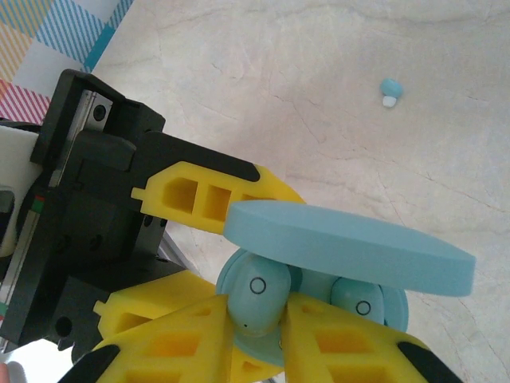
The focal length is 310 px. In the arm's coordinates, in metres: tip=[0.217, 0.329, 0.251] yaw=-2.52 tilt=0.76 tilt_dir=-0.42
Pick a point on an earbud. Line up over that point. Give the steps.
Earbud: at (260, 287)
Going straight down, the gripper lands at: (256, 310)
Offset right in the image ≈ 0.008 m
Offset up in the image ≈ 0.009 m
Image right, in the arm's axes = (cos(yaw), sin(yaw)) = (cos(-2.52), sin(-2.52)) = (-0.813, -0.582)
Image up, in the arm's axes = (-sin(yaw), cos(yaw)) = (0.582, -0.813)
Move = offset right * image right + offset up * image up = 0.008 * (-0.813, -0.582) + 0.009 * (0.582, -0.813) = (-0.001, -0.012) m
Target = tip + move = (0.217, 0.329) + (-0.001, -0.012) = (0.216, 0.317) m
Length of the move = sqrt((-0.001)^2 + (-0.012)^2) = 0.012 m
Lined up to begin with (within 0.02 m)? 0.012 < 0.02, so yes
